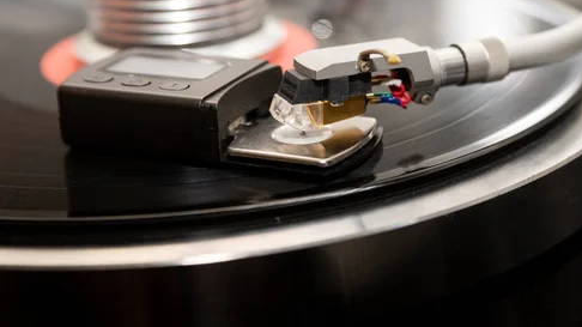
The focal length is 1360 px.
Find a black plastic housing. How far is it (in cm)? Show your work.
Pixel: (161, 107)
Opposite edges: (60, 116), (271, 97)
Size in the image = √((271 − 60)² + (116 − 97)²) = 212 px
Physical size ≈ 6.1 cm
Depth = focal length × physical size / size in the image = 1360 × 6.1 / 212 = 39.1 cm
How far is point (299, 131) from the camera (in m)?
0.391
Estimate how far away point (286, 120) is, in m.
0.386
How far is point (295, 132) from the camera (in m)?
0.392
